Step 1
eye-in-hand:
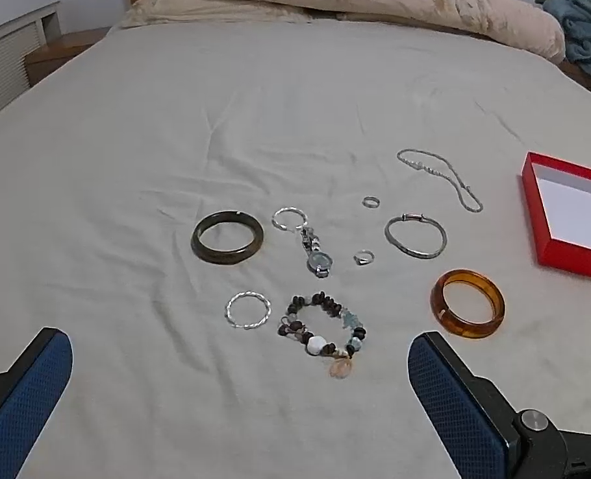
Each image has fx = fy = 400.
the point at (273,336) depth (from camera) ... 12.7 inches
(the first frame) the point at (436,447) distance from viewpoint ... 9.9 inches
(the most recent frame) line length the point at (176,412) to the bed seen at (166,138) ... 16.9 inches
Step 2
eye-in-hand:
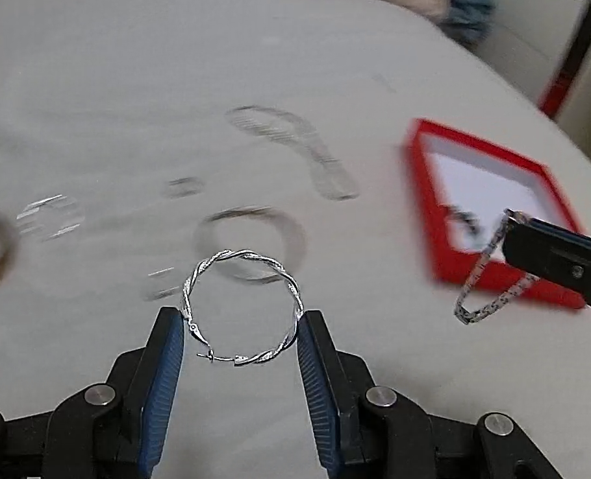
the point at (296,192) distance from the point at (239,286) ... 4.4 inches
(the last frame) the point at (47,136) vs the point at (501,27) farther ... The point at (501,27)
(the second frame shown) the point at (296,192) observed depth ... 13.1 inches
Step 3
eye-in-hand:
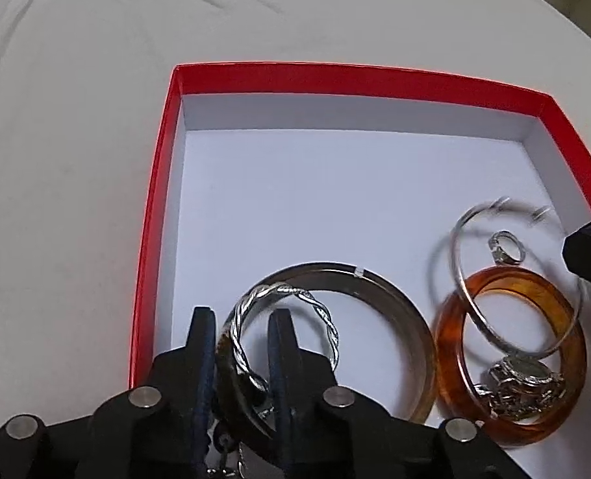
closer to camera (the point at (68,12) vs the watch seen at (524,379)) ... The watch seen at (524,379)
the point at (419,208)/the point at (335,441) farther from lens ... The point at (419,208)
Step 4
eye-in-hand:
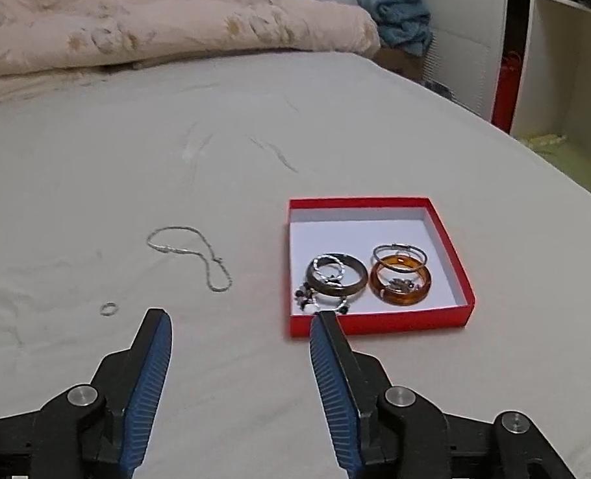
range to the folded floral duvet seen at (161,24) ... 43.9 inches
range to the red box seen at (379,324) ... 15.8 inches
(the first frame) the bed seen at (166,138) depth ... 22.4 inches
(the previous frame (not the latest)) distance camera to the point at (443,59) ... 10.1 inches
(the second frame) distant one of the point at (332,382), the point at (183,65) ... The point at (183,65)
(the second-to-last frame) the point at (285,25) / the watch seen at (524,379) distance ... 9.9 inches
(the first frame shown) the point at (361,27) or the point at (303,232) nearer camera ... The point at (303,232)
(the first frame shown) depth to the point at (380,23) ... 47.6 inches
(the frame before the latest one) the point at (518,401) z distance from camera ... 4.8 inches
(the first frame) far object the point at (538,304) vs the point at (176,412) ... The point at (538,304)
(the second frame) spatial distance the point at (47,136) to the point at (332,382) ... 13.0 inches
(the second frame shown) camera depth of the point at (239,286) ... 10.0 inches
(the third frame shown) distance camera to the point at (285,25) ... 9.7 inches
